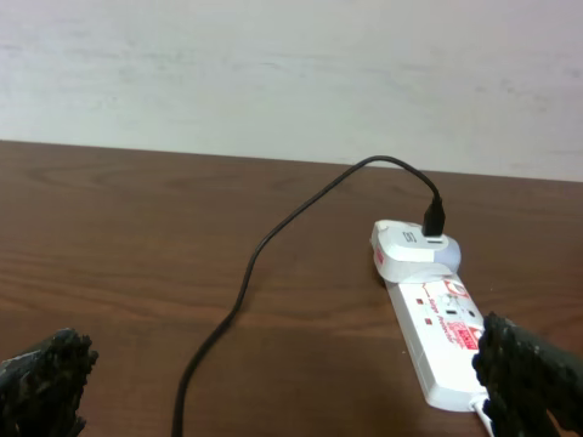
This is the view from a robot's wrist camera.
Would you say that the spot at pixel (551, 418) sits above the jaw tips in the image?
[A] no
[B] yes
A
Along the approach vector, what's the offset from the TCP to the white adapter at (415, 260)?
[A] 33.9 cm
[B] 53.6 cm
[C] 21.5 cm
C
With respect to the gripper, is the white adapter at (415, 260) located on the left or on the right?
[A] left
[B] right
B
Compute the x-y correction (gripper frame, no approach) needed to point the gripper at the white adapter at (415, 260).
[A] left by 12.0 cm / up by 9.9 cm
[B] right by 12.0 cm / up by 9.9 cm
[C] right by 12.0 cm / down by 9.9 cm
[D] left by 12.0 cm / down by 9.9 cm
C
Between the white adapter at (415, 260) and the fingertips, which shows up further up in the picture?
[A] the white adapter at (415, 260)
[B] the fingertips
A
